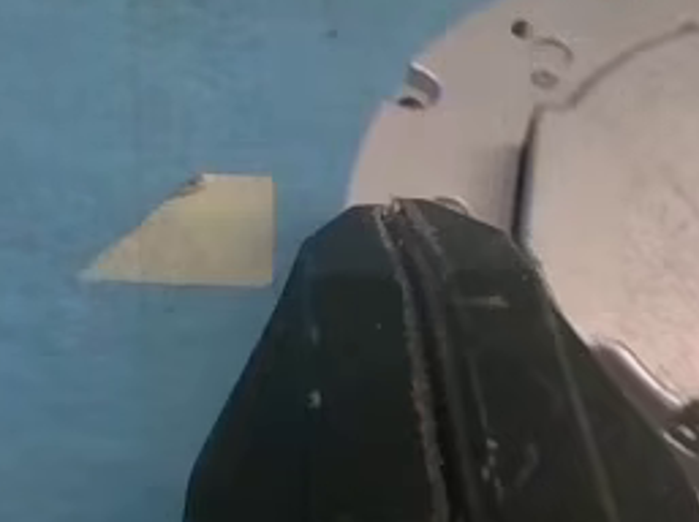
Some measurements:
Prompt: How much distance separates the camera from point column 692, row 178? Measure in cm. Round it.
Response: Roughly 12 centimetres from the viewpoint.

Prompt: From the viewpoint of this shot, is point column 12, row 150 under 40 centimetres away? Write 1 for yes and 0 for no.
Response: 1

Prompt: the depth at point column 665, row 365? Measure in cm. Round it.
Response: Around 10 centimetres.

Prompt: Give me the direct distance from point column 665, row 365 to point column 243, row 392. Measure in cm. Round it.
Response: Roughly 4 centimetres in a straight line.

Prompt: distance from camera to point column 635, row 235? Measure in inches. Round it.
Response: About 4 inches.

